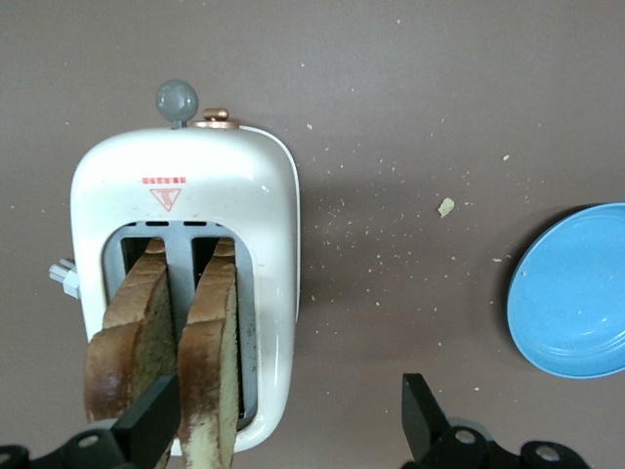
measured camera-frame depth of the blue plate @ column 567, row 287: 40 centimeters
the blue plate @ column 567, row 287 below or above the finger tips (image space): above
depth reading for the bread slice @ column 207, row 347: 17 centimeters
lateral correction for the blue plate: right
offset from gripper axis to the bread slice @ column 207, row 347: left by 4 centimeters and up by 1 centimeter
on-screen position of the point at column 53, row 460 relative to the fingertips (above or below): below
